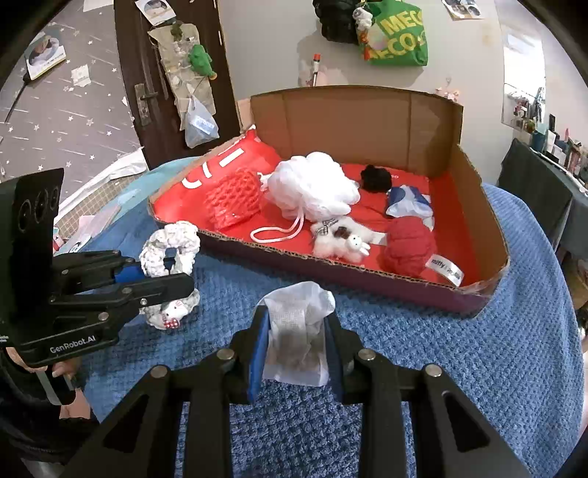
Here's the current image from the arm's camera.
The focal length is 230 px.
Query: Give the depth of the white sachet near (297, 331) relative to the camera. Answer in millimetres. Answer in a sentence.
Result: That's 107 millimetres.
Query: What's the z-distance of the cardboard box near (474, 205) from the camera, in millimetres? Tell me briefly.
Result: Looks like 163 millimetres.
Query: between the black pompom near (375, 178) and the white bath pouf near (312, 187) which is further from camera
Answer in a sentence.
Result: The black pompom is farther.
Query: What depth would a depth sensor at the camera report for the small white plush near (339, 241), in millimetres? Tell me briefly.
Result: About 200 millimetres.
